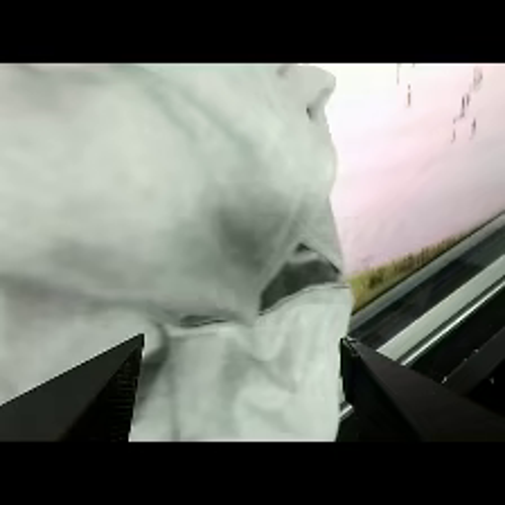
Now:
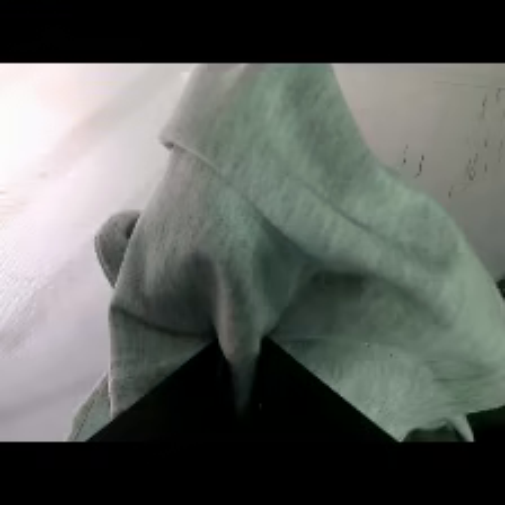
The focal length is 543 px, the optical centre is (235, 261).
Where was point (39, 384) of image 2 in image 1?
out of view
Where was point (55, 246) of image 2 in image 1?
out of view
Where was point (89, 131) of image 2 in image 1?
out of view
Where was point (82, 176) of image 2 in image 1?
out of view
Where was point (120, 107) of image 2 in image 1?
out of view
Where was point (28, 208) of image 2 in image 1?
out of view
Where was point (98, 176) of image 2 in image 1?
out of view
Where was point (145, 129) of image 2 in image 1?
out of view
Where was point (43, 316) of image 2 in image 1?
out of view
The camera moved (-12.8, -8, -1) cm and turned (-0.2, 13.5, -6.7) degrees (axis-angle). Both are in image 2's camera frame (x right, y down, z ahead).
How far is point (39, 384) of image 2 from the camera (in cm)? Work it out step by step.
In image 1: out of view, so can't triangulate
Depth by eye ~ 20.4 cm
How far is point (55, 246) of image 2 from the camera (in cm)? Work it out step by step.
In image 1: out of view, so can't triangulate
Depth by eye ~ 19.1 cm
